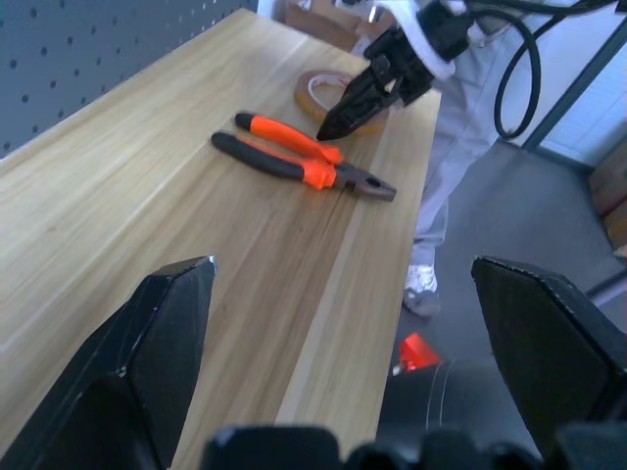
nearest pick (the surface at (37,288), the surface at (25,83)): the surface at (37,288)
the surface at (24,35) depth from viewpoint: 253 mm
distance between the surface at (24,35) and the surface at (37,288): 170 mm
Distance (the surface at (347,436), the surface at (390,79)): 269 mm
